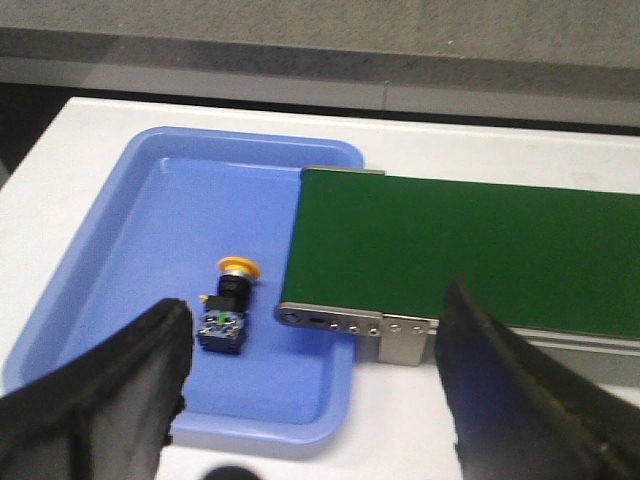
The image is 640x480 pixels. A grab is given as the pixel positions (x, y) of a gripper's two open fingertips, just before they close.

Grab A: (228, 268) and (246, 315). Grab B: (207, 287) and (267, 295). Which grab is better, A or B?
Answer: B

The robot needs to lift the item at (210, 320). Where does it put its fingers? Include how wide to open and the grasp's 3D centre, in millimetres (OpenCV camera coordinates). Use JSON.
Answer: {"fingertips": [[194, 307], [262, 313]], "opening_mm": 60, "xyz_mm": [-80, 80, 425]}

